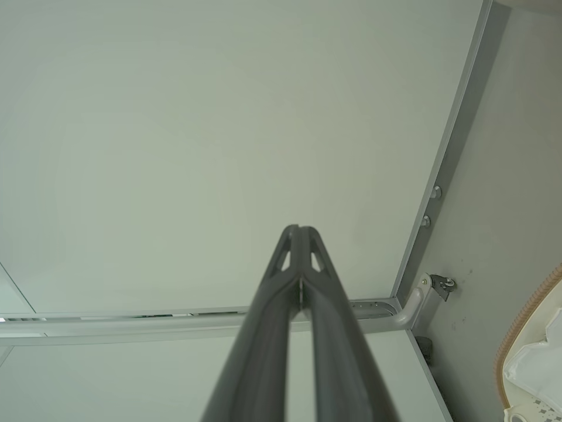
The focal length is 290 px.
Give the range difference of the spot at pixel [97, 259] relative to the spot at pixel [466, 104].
15 cm
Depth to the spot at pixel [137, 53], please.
53 cm
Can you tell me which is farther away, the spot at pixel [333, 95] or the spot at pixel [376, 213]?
the spot at pixel [376, 213]
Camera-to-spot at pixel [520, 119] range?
52 cm
